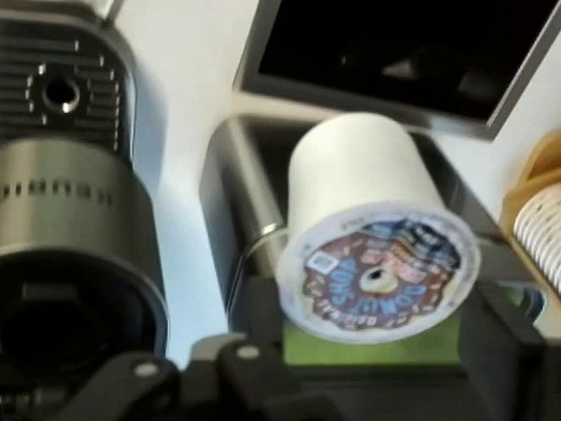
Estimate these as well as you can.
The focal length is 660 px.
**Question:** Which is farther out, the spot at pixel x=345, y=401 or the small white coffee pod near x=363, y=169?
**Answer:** spot at pixel x=345, y=401

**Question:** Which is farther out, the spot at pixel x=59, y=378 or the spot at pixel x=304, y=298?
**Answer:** spot at pixel x=59, y=378

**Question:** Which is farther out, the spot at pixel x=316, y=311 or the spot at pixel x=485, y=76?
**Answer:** spot at pixel x=485, y=76

